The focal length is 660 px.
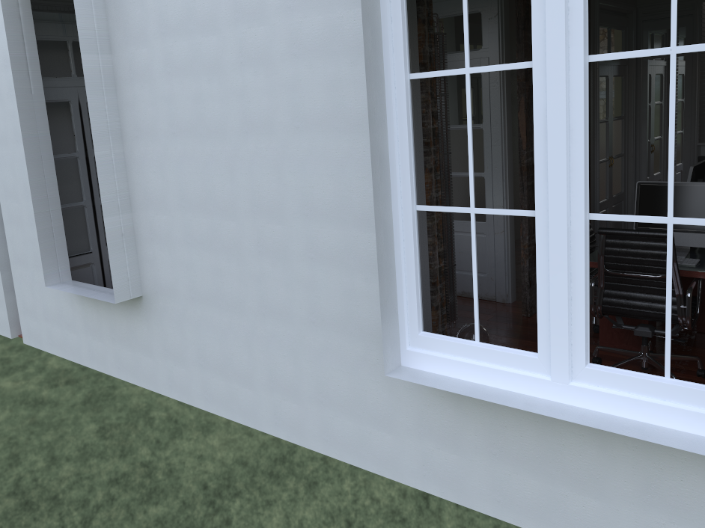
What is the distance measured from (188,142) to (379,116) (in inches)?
61.4

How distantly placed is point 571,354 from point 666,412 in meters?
0.36

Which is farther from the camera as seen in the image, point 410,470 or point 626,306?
point 626,306

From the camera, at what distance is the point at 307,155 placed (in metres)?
3.27

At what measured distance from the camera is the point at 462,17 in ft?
18.6

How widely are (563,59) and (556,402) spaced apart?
1272 mm

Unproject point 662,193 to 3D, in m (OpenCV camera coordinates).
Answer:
(2.05, -0.47, 4.37)

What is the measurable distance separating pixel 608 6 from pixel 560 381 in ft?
17.2

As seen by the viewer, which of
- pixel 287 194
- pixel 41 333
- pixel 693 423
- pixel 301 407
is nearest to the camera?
pixel 693 423

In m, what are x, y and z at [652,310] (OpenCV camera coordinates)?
(1.82, 0.28, 4.05)

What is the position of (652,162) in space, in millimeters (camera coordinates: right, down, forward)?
(3731, -1262, 8206)

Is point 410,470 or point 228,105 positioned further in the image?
point 228,105

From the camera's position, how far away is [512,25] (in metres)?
8.03

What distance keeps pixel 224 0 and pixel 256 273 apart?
1.47m

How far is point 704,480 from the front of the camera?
2421 millimetres

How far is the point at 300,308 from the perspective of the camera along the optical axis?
3.55m

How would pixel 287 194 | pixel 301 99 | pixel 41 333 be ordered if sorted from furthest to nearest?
pixel 41 333
pixel 287 194
pixel 301 99

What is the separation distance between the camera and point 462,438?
10.1 ft

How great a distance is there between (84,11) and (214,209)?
4.89ft

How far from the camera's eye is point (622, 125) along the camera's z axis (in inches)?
286

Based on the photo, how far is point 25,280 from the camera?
5.63 m

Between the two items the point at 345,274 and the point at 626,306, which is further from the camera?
the point at 626,306

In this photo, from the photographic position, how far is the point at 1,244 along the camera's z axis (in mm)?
5896
